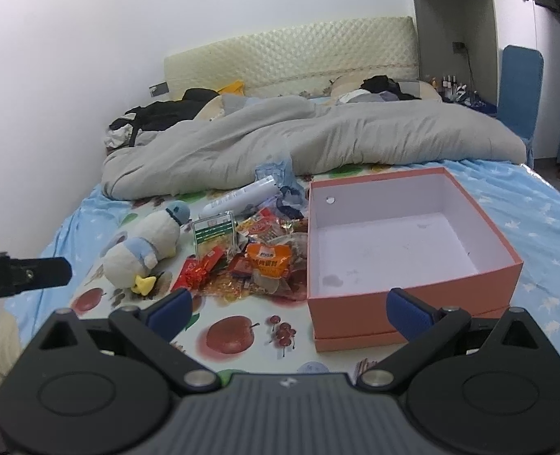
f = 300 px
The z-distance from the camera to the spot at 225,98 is 129.9 centimeters.
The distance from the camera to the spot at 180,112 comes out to 158.2 centimeters.
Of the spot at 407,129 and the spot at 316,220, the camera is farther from the spot at 407,129.
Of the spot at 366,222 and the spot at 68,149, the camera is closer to the spot at 366,222.
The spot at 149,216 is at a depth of 67.3 centimeters.
